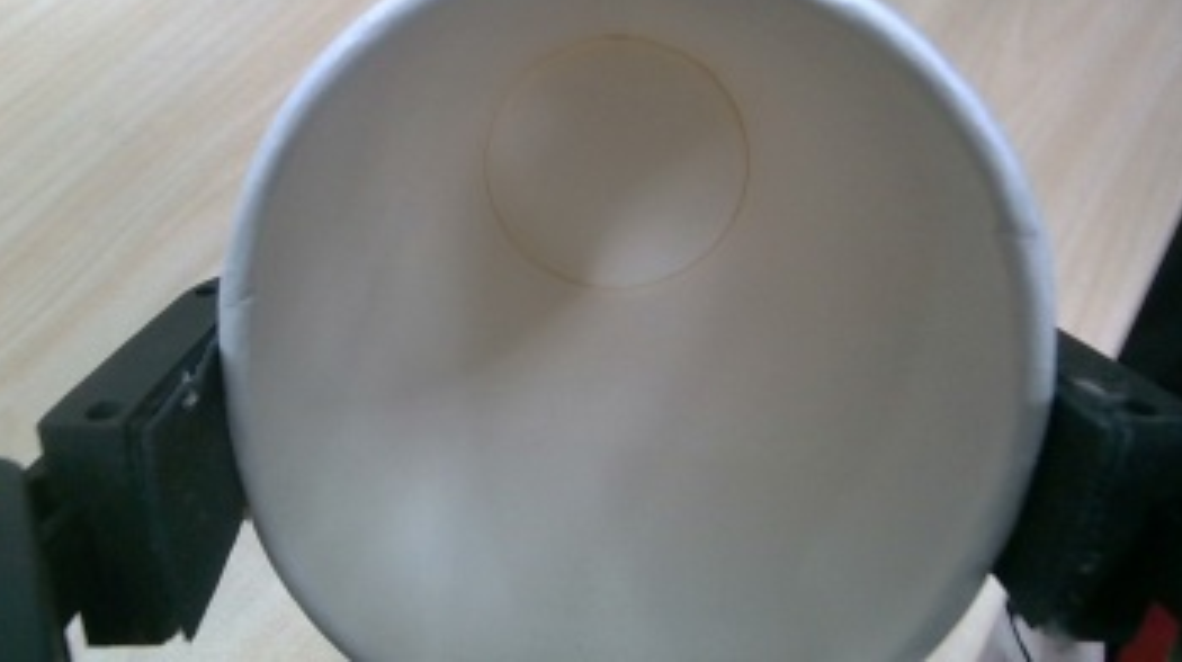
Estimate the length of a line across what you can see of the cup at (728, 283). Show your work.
Physical span ≈ 7.8 cm
Opposite edges: (224, 283), (1051, 283)
Span in the image = 1051 - 224 = 827 px
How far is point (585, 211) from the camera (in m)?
0.127
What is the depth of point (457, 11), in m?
0.072
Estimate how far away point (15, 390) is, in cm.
20.4
